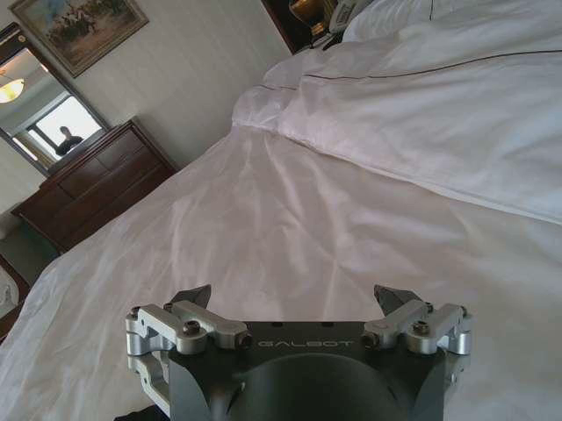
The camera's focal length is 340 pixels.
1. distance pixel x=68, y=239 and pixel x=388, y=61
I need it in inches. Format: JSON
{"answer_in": 112.9}
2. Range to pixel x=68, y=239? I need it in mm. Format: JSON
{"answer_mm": 2753}
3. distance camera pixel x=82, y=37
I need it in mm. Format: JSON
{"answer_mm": 2725}
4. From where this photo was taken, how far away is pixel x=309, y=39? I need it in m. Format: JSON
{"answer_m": 3.104}
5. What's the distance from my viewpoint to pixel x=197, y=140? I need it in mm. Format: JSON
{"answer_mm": 3269}
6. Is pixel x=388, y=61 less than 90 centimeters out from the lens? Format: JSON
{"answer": true}
